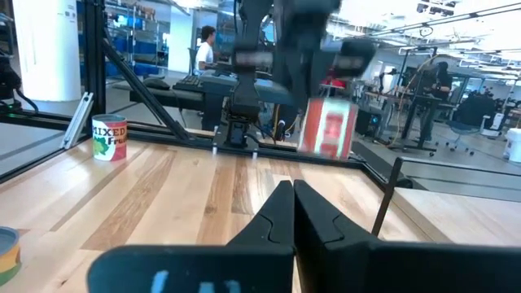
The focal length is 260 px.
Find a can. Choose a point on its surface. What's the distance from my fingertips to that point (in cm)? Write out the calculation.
Where the fingertips would meet: at (287, 192), depth: about 10.9 cm
Can: at (109, 123), depth: about 54.4 cm
Ahead = object depth - fingertip depth = 54.4 - 10.9 = 43.5 cm
Right of the fingertips: about -33.0 cm
Down from the fingertips: about -6.9 cm
Straight-line distance = sqrt(ahead^2 + right^2 + down^2) = sqrt(43.5^2 + (-33.0)^2 + (-6.9)^2) = 55.0 cm
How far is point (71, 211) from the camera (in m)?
0.387
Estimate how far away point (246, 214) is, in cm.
45.3
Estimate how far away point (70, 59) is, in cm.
331.5
